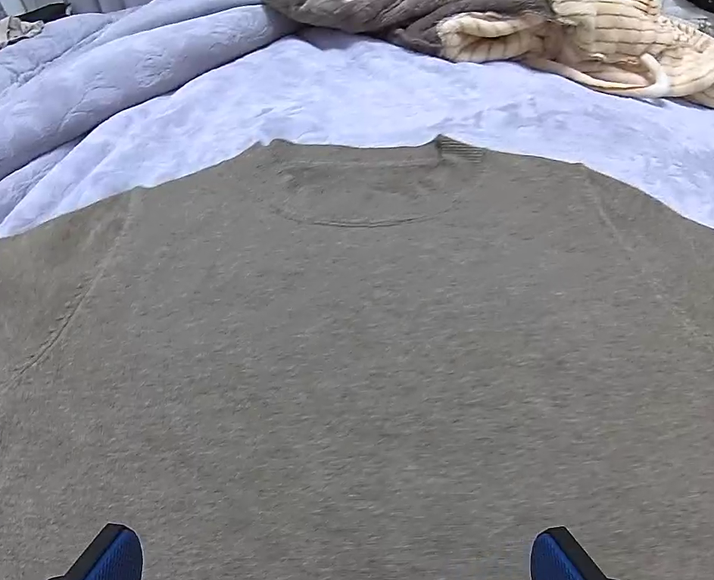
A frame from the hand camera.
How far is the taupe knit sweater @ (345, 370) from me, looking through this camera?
Approximately 20.9 centimetres.
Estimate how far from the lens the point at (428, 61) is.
Approximately 47.3 centimetres.
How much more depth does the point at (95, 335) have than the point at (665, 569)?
Approximately 8.8 centimetres.
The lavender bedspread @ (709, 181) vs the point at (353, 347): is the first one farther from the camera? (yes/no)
Yes.
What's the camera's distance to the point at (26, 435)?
Approximately 18.1 centimetres.
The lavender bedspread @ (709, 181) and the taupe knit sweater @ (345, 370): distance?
Approximately 38.5 centimetres.
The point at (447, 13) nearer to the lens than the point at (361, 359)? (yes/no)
No.
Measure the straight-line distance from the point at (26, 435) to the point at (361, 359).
Approximately 17.2 centimetres.
